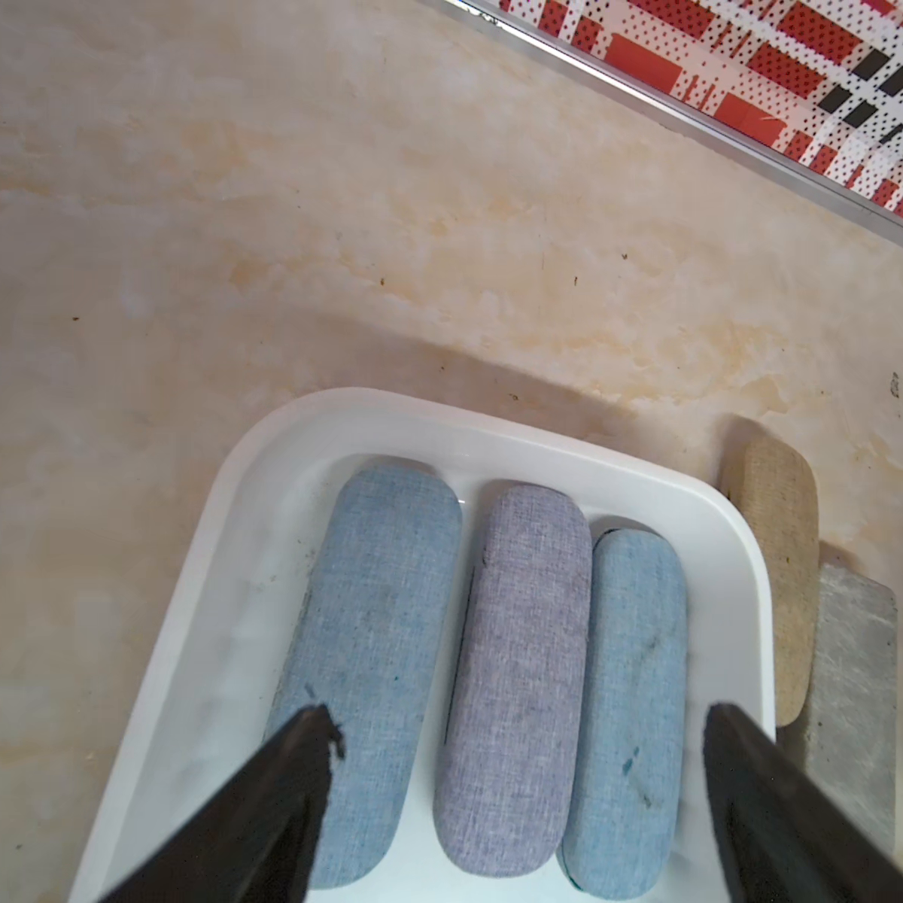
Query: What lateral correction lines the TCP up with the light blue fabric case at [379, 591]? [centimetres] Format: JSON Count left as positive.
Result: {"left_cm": 5.7}
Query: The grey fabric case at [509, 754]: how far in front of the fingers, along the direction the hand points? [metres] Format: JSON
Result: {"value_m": 0.077}
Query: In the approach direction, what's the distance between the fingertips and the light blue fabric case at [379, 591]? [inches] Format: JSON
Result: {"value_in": 4.2}
